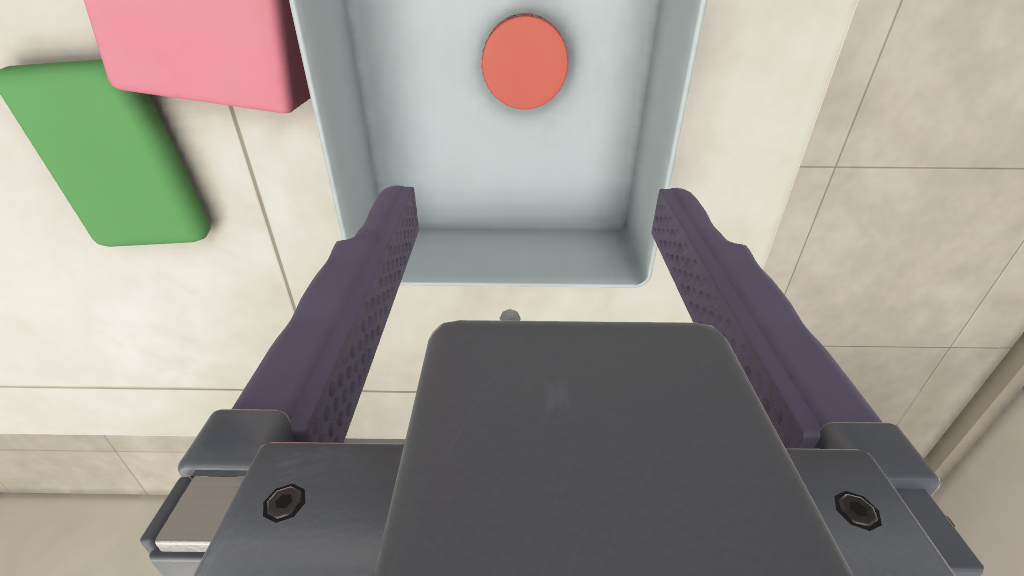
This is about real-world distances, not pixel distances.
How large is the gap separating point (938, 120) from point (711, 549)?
1578 mm

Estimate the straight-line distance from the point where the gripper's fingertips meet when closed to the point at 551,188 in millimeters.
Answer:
288

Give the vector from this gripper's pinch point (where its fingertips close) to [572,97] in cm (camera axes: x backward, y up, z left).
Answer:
(-23.4, 13.0, -4.2)

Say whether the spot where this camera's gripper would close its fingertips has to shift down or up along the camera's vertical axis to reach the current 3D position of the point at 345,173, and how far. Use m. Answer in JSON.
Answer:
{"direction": "up", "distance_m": 0.059}

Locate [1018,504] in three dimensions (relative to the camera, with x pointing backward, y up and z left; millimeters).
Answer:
(-1600, -711, -1664)

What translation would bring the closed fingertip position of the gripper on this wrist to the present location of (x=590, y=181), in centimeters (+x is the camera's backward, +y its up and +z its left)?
(-27.5, 7.0, -6.3)

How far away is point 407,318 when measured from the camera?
0.54m

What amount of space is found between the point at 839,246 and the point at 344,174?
1452 millimetres

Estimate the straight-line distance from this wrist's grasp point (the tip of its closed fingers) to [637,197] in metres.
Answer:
0.28

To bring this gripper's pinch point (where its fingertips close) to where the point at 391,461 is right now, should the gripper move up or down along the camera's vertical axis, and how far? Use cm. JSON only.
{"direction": "down", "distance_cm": 4.9}

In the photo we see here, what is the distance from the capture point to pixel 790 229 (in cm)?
134.1

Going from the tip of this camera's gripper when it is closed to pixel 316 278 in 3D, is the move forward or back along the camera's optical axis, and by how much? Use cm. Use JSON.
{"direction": "back", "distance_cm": 5.1}

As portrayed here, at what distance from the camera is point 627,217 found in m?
0.46

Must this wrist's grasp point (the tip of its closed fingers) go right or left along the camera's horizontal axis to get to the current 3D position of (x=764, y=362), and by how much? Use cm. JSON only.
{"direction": "right", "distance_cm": 4.0}

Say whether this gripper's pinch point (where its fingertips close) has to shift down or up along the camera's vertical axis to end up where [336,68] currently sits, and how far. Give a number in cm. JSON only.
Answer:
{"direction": "up", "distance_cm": 12.9}

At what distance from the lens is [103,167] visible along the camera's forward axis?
0.41 metres

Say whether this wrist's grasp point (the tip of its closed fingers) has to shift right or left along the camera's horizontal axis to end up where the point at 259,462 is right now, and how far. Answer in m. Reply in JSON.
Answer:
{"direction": "left", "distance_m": 0.040}

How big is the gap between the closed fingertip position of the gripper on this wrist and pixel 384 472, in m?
0.12

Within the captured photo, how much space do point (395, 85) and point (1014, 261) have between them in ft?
5.99

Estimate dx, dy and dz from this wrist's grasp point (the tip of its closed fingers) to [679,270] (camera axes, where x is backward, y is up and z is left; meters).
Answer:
(0.027, -0.022, -0.040)
